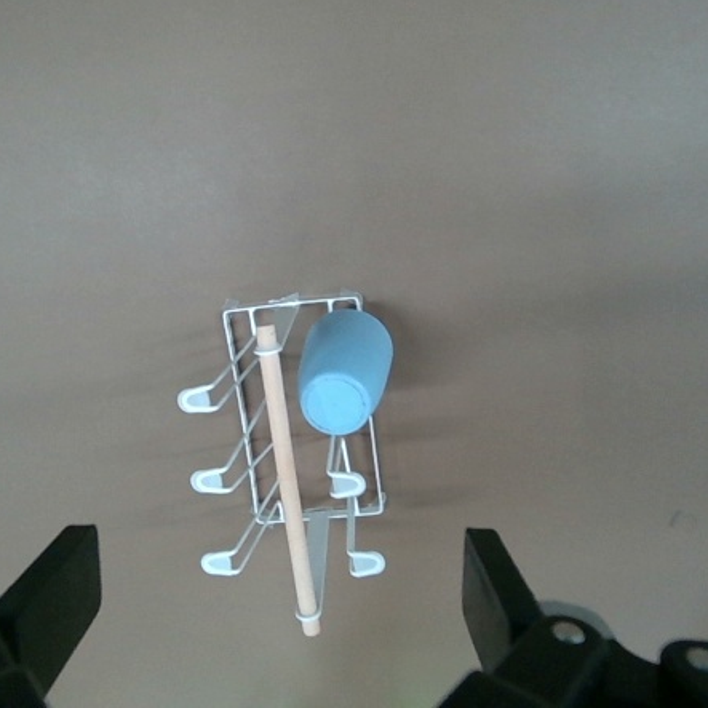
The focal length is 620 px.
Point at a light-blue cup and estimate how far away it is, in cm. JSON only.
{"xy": [349, 347], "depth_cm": 48.4}
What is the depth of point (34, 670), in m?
0.121
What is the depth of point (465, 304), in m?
0.597
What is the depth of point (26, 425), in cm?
65.5
